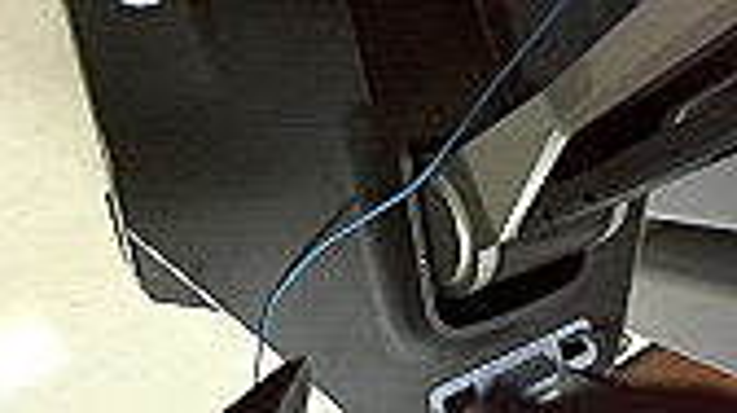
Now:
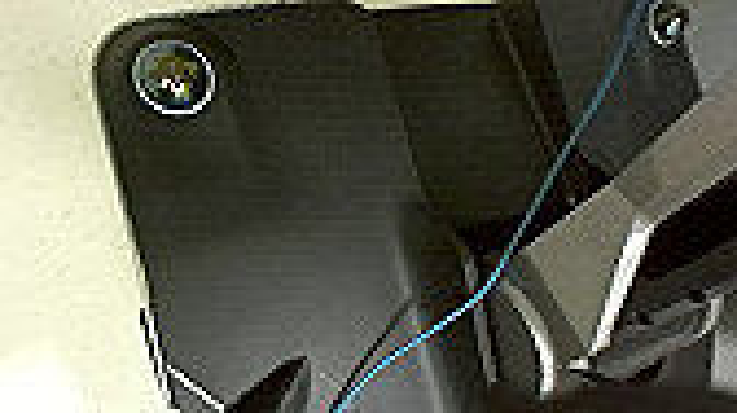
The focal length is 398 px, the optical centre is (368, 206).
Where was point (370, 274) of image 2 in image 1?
[319, 169]
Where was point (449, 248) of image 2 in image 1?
[388, 146]
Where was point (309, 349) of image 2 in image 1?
[260, 230]
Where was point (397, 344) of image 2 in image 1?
[339, 227]
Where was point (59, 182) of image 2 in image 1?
[31, 96]
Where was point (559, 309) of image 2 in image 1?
[479, 195]
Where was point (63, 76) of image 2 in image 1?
out of view
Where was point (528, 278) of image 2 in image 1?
[459, 175]
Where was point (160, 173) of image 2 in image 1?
[121, 60]
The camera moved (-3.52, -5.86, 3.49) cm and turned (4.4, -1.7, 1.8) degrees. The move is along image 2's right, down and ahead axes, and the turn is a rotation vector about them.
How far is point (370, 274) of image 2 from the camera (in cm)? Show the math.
Match in image 1: (319, 169)
Lens distortion: small
Corrected for the turn = (319, 169) rotated by (-4.4, 1.7, -1.8) degrees = (330, 201)
Shift in y = 201 − 274 = -73 px
Pixels from centre = 201 − 206 = -5 px
Depth = (focal length × move down − pixels from centre × move ahead) ÷ shift = (398 × (-5.86) − (-5) × 3.49) ÷ (-73) = (-2332.28 − (-17.45)) ÷ (-73) = -2314.83 ÷ (-73) = 31.7 cm
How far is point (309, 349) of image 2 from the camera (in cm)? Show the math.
Match in image 1: (260, 230)
Lens distortion: small
Corrected for the turn = (260, 230) rotated by (-4.4, 1.7, -1.8) degrees = (273, 264)
Shift in y = 264 − 349 = -85 px
Pixels from centre = 264 − 206 = 58 px
Depth = (focal length × move down − pixels from centre × move ahead) ÷ shift = (398 × (-5.86) − 58 × 3.49) ÷ (-85) = (-2332.28 − 202.42) ÷ (-85) = -2534.7 ÷ (-85) = 29.8 cm
